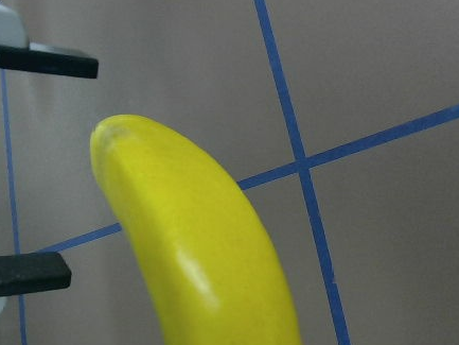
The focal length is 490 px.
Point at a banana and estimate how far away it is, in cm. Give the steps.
Pixel: (206, 256)
Opposite edges: (153, 303), (278, 260)
Size in the image = √((278 - 153)² + (303 - 260)²) = 132 px
Physical size ≈ 3.7 cm
Distance = focal length · physical size / size in the image = 490 · 3.7 / 132 = 13.7 cm
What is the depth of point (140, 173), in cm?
15.3
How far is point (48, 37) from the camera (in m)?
0.653
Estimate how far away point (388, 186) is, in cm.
38.9
